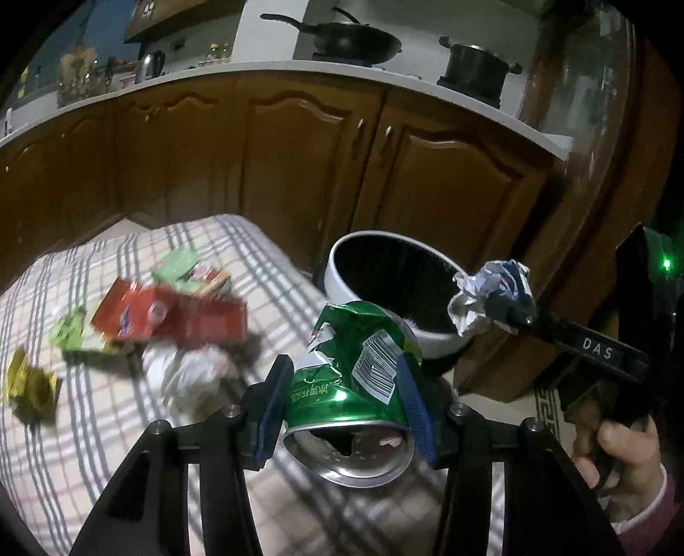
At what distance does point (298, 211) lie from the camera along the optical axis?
779 mm

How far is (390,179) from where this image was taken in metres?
0.640

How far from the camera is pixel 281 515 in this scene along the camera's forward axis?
121 millimetres

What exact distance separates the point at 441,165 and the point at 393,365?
61.2 centimetres

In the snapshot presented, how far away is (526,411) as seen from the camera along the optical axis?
0.782 meters

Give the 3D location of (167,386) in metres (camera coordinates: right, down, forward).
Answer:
(-0.106, 0.056, 0.125)

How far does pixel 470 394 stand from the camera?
2.675ft

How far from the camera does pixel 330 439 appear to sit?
0.101 metres

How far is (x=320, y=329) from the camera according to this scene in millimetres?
120

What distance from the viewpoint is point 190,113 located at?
2.127 ft

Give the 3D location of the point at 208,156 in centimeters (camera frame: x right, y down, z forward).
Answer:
(-47.4, -47.0, 74.2)

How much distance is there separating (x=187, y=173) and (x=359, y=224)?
2.290 feet

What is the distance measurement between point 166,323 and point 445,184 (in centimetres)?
65.8

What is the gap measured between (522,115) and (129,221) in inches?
79.52

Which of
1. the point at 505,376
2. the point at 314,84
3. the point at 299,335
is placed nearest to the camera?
the point at 299,335

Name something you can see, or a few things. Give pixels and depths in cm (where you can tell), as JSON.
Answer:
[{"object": "tablecloth", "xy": [107, 428]}, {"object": "green-and-red packet", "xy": [188, 270], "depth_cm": 22.8}, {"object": "green wrapper", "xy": [69, 334]}, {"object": "yellow wrapper", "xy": [30, 385]}, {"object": "crushed green can", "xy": [355, 364], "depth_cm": 10.9}, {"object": "red carton", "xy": [171, 317], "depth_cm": 13.5}]

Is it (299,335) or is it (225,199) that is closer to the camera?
(299,335)

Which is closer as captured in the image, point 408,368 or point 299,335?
point 408,368
